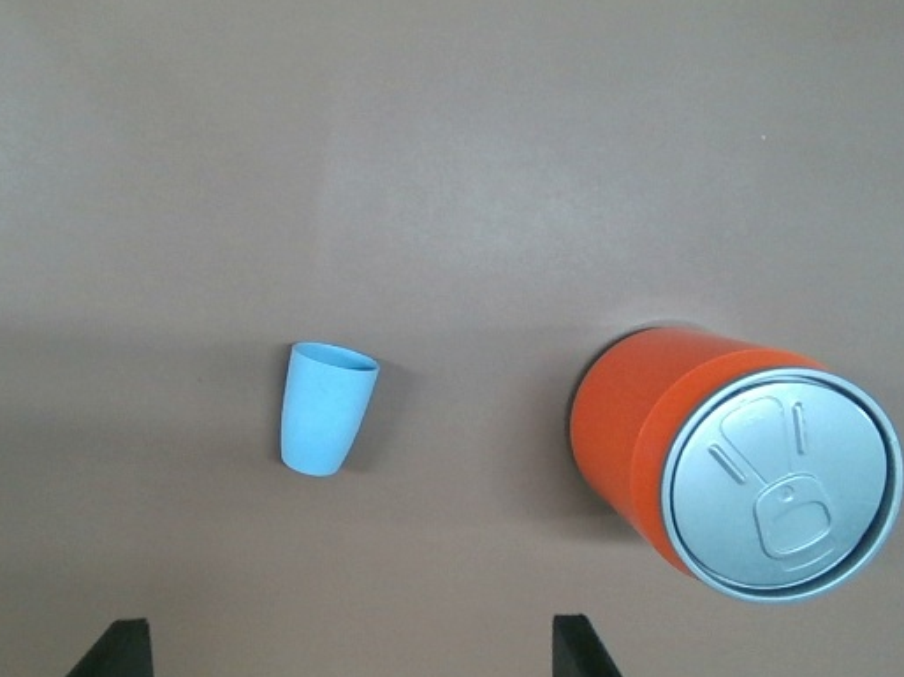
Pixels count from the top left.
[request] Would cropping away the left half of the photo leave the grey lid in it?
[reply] yes
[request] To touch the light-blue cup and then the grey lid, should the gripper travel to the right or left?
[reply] right
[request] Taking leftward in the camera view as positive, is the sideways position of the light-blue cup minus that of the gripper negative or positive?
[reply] positive
